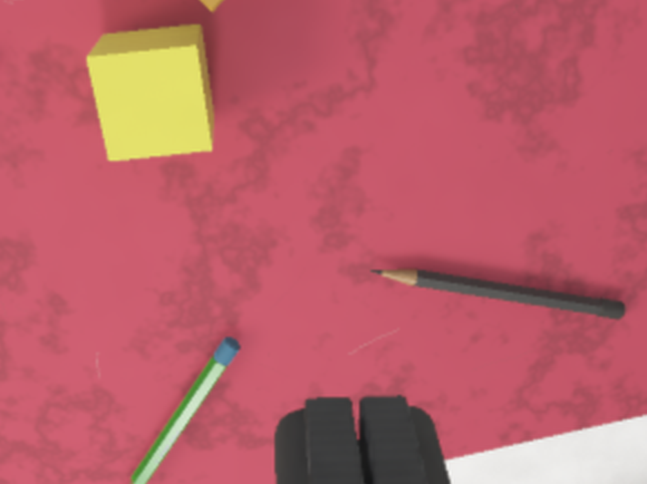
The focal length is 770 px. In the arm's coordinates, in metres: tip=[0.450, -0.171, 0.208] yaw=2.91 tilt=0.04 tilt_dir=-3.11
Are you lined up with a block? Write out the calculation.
Block: pixel (152, 92)
Going straight down, the gripper lands at: (273, 45)
Error right in the image ~ -0.051 m
Error up in the image ~ -0.008 m
Image right, in the arm's axes = (cos(yaw), sin(yaw)) = (cos(2.91), sin(2.91)) = (-0.973, 0.230)
Image up, in the arm's axes = (-sin(yaw), cos(yaw)) = (-0.230, -0.973)
Move = error right * image right + error up * image up = -0.051 * (-0.973, 0.230) + (-0.008) * (-0.230, -0.973) = (0.051, -0.004) m
Goal = tip + move = (0.450, -0.171) + (0.051, -0.004) = (0.501, -0.175) m
Distance to move = sqrt(0.051**2 + (-0.004)**2) = 0.051 m
Lined up (within 0.02 m)? 0.051 >= 0.02, so no
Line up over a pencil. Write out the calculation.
Pencil: pixel (507, 293)
Going straight down, the gripper lands at: (273, 45)
Error right in the image ~ 0.120 m
Error up in the image ~ -0.129 m
Image right, in the arm's axes = (cos(yaw), sin(yaw)) = (cos(2.91), sin(2.91)) = (-0.973, 0.230)
Image up, in the arm's axes = (-sin(yaw), cos(yaw)) = (-0.230, -0.973)
Move = error right * image right + error up * image up = 0.120 * (-0.973, 0.230) + (-0.129) * (-0.230, -0.973) = (-0.087, 0.153) m
Goal = tip + move = (0.450, -0.171) + (-0.087, 0.153) = (0.363, -0.018) m
Distance to move = sqrt((-0.087)**2 + 0.153**2) = 0.176 m
Already lined up (within 0.02 m)? 0.176 >= 0.02, so no
